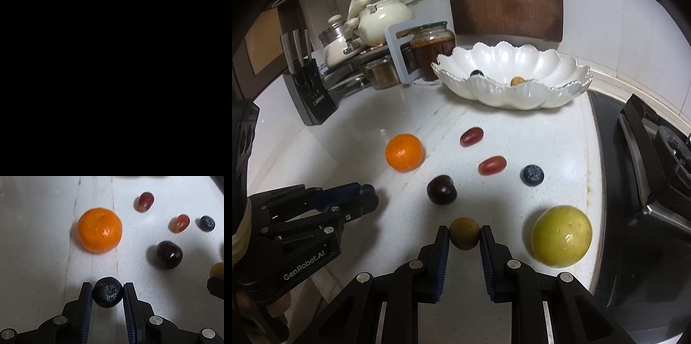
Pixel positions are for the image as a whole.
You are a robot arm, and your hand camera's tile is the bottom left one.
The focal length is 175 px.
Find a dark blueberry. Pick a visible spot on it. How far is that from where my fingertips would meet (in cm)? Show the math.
Where the fingertips would meet: at (107, 288), depth ≈ 13.1 cm
Dark blueberry: at (107, 291), depth ≈ 11.2 cm
Forward = object depth - fingertip depth = 11.2 - 13.1 = -1.9 cm
Right of the fingertips ≈ 0.1 cm
Down from the fingertips ≈ -0.2 cm
Total distance = sqrt(forward^2 + right^2 + down^2) = sqrt((-1.9)^2 + 0.1^2 + (-0.2)^2) = 1.9 cm
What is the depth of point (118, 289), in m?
0.115
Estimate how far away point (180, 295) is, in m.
0.154
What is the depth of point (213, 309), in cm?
14.4
